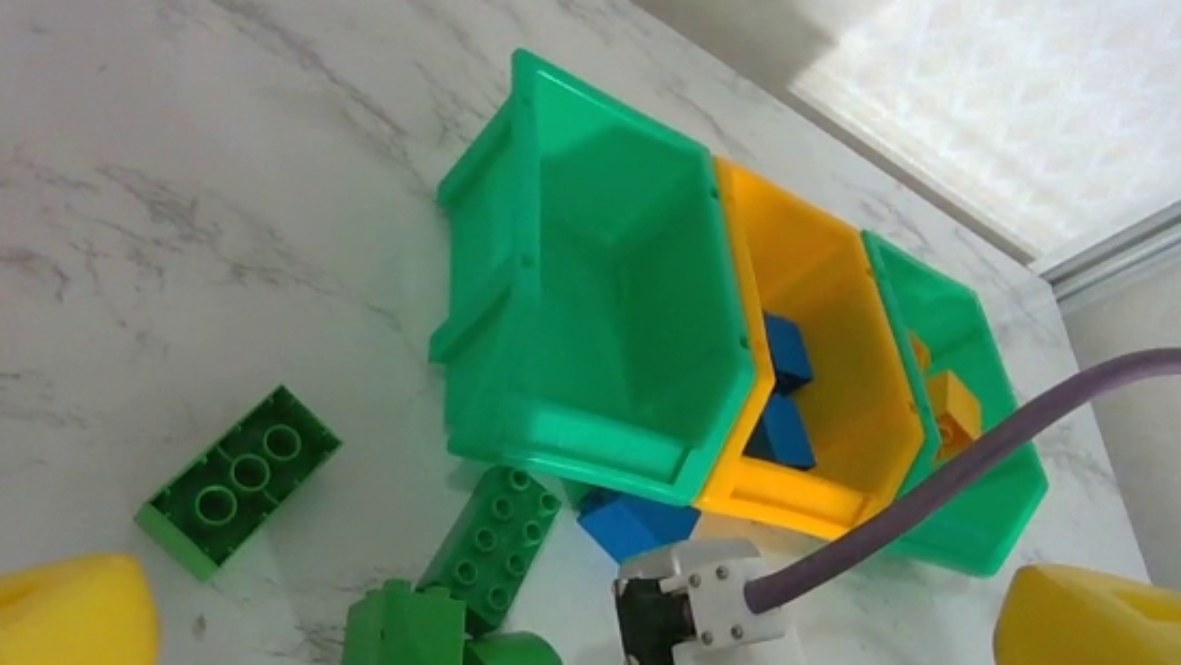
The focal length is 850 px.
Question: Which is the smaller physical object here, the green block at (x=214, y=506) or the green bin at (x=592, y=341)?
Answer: green block

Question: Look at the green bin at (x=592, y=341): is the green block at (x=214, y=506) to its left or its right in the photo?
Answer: left

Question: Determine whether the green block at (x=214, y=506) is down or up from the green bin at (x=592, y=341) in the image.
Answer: down

